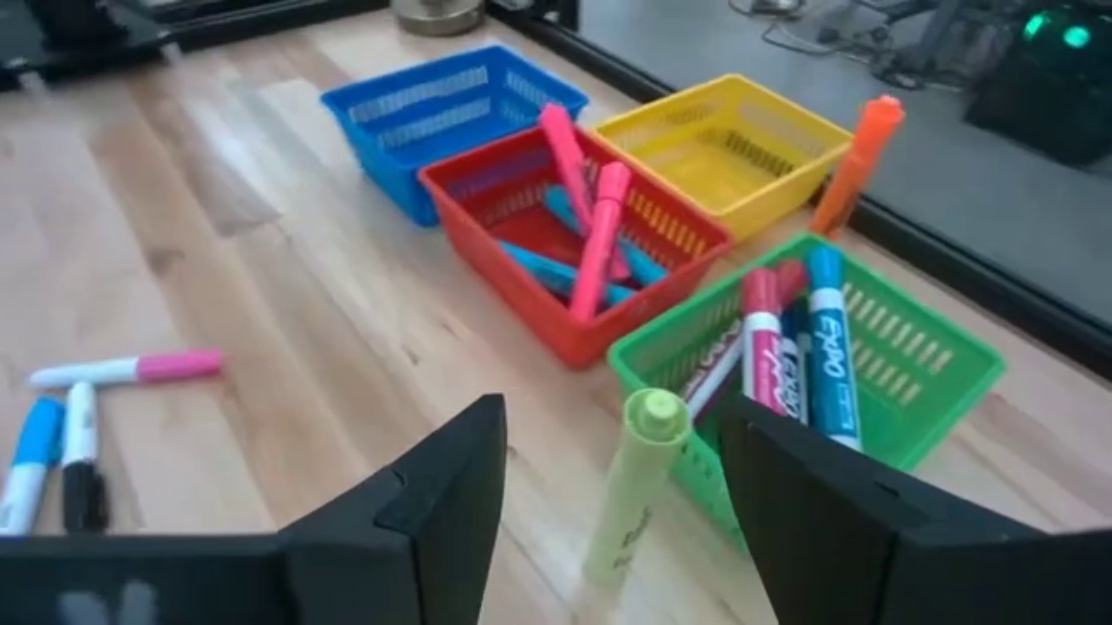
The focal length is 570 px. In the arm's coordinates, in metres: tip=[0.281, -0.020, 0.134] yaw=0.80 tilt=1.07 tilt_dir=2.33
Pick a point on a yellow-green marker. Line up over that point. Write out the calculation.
Yellow-green marker: pixel (654, 414)
Spot straight below the gripper: (555, 612)
Offset right in the picture ≈ 0.018 m
Offset up in the picture ≈ 0.020 m
Picture right, in the arm's axes = (cos(yaw), sin(yaw)) = (cos(0.80), sin(0.80)) = (0.697, 0.717)
Picture up, in the arm's axes = (-sin(yaw), cos(yaw)) = (-0.717, 0.697)
Move = offset right · picture right + offset up · picture up = 0.018 · (0.697, 0.717) + 0.020 · (-0.717, 0.697) = (-0.002, 0.027) m
New position = tip + move = (0.281, -0.020) + (-0.002, 0.027) = (0.279, 0.007) m
Length of the move = √((-0.002)² + 0.027²) = 0.027 m
Lined up to begin with (within 0.02 m)? 0.027 ≥ 0.02, so no
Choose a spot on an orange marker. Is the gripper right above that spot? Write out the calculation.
Orange marker: pixel (881, 115)
Spot straight below the gripper: (555, 612)
Offset right in the picture ≈ 0.154 m
Offset up in the picture ≈ 0.201 m
Picture right, in the arm's axes = (cos(yaw), sin(yaw)) = (cos(0.80), sin(0.80)) = (0.697, 0.717)
Picture up, in the arm's axes = (-sin(yaw), cos(yaw)) = (-0.717, 0.697)
Move = offset right · picture right + offset up · picture up = 0.154 · (0.697, 0.717) + 0.201 · (-0.717, 0.697) = (-0.037, 0.251) m
New position = tip + move = (0.281, -0.020) + (-0.037, 0.251) = (0.244, 0.231) m
Length of the move = √((-0.037)² + 0.251²) = 0.254 m
Lined up (within 0.02 m)? 0.254 ≥ 0.02, so no
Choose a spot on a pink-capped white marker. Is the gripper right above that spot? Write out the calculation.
Pink-capped white marker: pixel (157, 367)
Spot straight below the gripper: (555, 612)
Offset right in the picture ≈ -0.204 m
Offset up in the picture ≈ 0.106 m
Picture right, in the arm's axes = (cos(yaw), sin(yaw)) = (cos(0.80), sin(0.80)) = (0.697, 0.717)
Picture up, in the arm's axes = (-sin(yaw), cos(yaw)) = (-0.717, 0.697)
Move = offset right · picture right + offset up · picture up = -0.204 · (0.697, 0.717) + 0.106 · (-0.717, 0.697) = (-0.218, -0.072) m
New position = tip + move = (0.281, -0.020) + (-0.218, -0.072) = (0.063, -0.092) m
Length of the move = √((-0.218)² + (-0.072)²) = 0.230 m
Lined up (within 0.02 m)? 0.230 ≥ 0.02, so no
